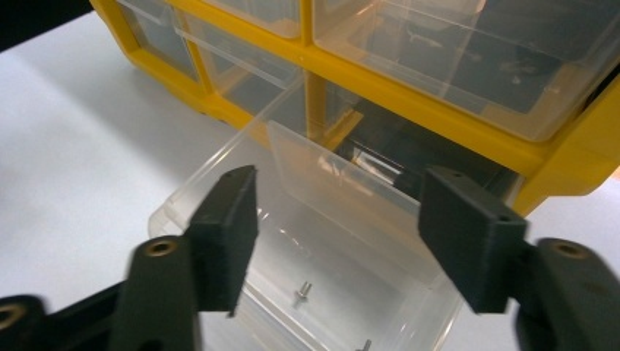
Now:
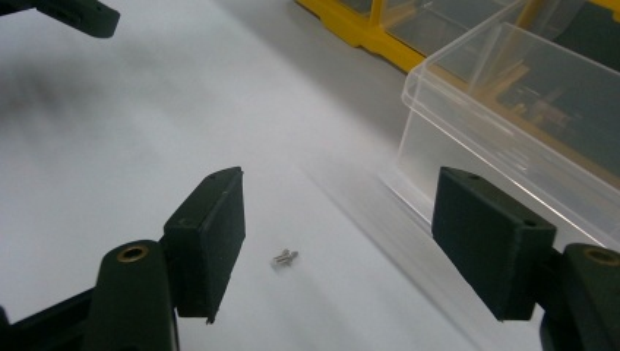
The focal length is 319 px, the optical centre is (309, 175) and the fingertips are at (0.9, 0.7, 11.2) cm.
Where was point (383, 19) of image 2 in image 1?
[217, 86]
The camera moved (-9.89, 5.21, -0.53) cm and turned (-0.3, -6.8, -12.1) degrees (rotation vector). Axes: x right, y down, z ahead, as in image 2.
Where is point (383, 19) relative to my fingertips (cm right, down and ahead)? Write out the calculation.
Same point in image 1: (217, 86)
Lens distortion: small
Corrected for the turn = (217, 86) rotated by (0.3, 6.8, 12.1) degrees = (277, 73)
Parallax in x = 277 − 383 = -106 px
Pixels from centre = 277 − 309 = -32 px
Depth = (focal length × move right − pixels from centre × move ahead) ÷ parallax = (319 × (-9.89) − (-32) × (-0.53)) ÷ (-106) = (-3154.91 − 16.96) ÷ (-106) = -3171.87 ÷ (-106) = 29.9 cm
Right of the camera = (x − centre x) × depth ÷ focal length = (383 − 309) × 29.9 ÷ 319 = 6.9 cm
Down from the camera = (y − centre y) × depth ÷ focal length = (19 − 175) × 29.9 ÷ 319 = -14.6 cm
Offset = (right, down, depth) − fingertips = (6.9, -14.6, 29.9) − (0.9, 0.7, 11.2) = (6.0, -15.3, 18.7) cm
Would closing now pinch that exact spot? no
